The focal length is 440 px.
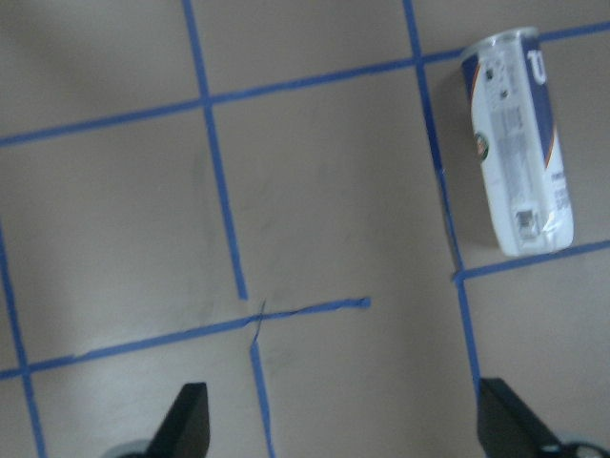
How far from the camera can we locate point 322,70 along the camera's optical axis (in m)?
0.488

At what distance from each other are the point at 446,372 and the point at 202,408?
41.9 cm

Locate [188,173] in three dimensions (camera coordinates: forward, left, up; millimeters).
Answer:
(483, 129, 63)

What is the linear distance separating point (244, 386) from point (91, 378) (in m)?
0.166

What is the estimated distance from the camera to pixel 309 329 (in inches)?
19.31

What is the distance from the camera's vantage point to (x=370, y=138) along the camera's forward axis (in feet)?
1.613

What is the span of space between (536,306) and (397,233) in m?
0.180

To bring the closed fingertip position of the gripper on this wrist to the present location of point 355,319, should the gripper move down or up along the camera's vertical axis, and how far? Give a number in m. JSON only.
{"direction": "down", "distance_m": 0.041}

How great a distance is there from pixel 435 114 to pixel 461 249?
0.155 metres

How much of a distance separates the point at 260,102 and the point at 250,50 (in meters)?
0.058

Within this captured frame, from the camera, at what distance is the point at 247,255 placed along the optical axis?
1.597 feet

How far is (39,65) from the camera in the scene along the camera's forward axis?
18.66 inches

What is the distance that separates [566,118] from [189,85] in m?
0.426

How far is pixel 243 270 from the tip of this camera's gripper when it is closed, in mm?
336

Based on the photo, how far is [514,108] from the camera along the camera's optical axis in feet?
1.420

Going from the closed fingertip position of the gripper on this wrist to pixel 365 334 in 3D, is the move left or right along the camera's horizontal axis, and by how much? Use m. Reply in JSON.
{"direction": "right", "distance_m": 0.054}

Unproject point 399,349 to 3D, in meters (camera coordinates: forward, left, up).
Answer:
(0.495, -0.105, -0.133)

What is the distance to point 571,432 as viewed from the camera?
1.654 feet

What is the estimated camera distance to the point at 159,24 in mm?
479

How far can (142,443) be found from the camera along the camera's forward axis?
483mm

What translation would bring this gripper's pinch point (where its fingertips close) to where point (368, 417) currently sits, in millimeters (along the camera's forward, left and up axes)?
(334, -57, -151)

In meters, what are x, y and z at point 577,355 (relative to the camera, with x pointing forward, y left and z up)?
(0.504, -0.310, -0.143)
